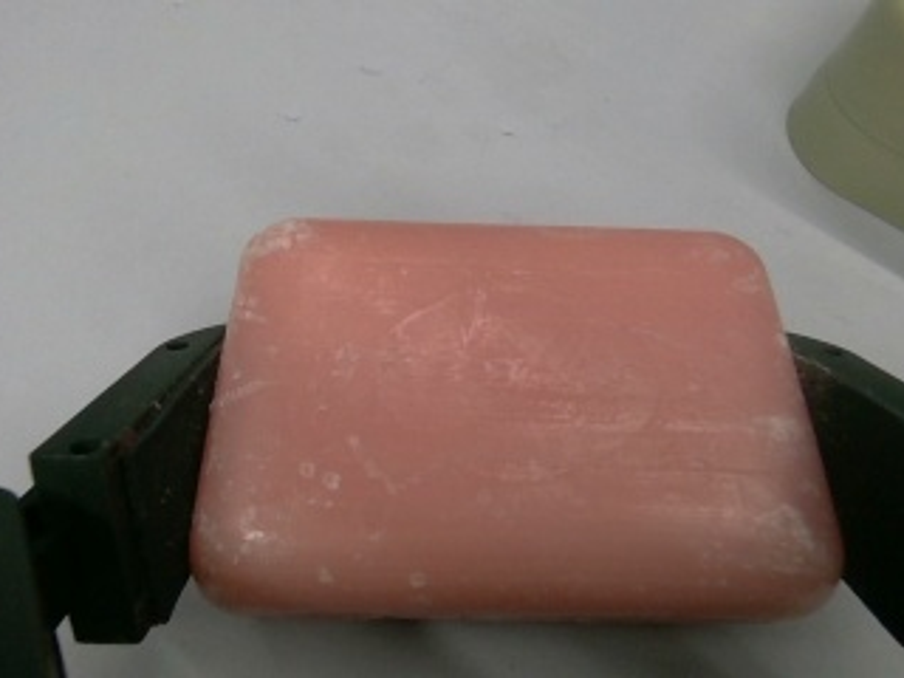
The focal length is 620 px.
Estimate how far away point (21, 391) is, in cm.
10.4
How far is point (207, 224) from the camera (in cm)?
12.2
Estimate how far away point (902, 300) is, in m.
0.12
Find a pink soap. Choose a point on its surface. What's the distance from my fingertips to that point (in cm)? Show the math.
Where the fingertips would meet: at (490, 385), depth ~ 11.2 cm
Pink soap: at (512, 436), depth ~ 6.9 cm
Ahead = object depth - fingertip depth = 6.9 - 11.2 = -4.3 cm
Right of the fingertips ~ -0.1 cm
Down from the fingertips ~ 0.3 cm
Straight-line distance = sqrt(ahead**2 + right**2 + down**2) = sqrt((-4.3)**2 + (-0.1)**2 + 0.3**2) = 4.3 cm
